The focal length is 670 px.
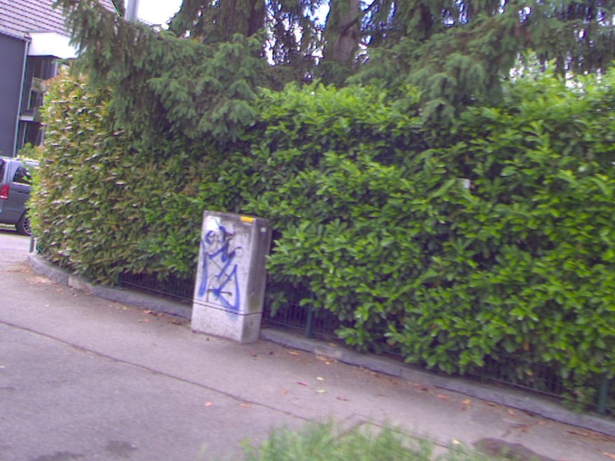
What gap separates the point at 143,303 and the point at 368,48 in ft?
11.3

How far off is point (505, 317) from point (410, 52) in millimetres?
2499

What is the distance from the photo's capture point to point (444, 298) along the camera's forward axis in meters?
5.54

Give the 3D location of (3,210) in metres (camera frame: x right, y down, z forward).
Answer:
(-7.54, -0.49, 16.45)

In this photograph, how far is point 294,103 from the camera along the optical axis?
6433 millimetres

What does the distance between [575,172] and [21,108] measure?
25.1 m

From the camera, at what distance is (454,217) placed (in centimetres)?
548

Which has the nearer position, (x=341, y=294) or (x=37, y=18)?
(x=341, y=294)

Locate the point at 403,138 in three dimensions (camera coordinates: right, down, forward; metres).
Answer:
(0.83, -0.77, 5.87)

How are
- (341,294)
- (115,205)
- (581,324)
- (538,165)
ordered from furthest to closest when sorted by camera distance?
(115,205)
(341,294)
(538,165)
(581,324)

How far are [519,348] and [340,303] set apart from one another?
1536 mm

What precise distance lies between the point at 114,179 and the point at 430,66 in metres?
3.62

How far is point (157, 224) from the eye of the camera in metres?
7.05

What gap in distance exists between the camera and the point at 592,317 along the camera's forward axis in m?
4.94

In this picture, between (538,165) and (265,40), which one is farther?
(265,40)

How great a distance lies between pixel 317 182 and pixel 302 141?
481 mm

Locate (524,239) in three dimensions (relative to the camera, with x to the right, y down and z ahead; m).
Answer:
(1.64, 0.07, 5.17)

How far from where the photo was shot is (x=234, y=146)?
6720 millimetres

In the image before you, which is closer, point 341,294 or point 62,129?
point 341,294

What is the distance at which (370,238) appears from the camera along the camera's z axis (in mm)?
5825

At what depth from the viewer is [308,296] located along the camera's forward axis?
6.60 meters

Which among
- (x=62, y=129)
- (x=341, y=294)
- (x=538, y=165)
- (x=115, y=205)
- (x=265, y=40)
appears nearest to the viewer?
(x=538, y=165)

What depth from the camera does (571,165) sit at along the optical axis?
5.13 meters
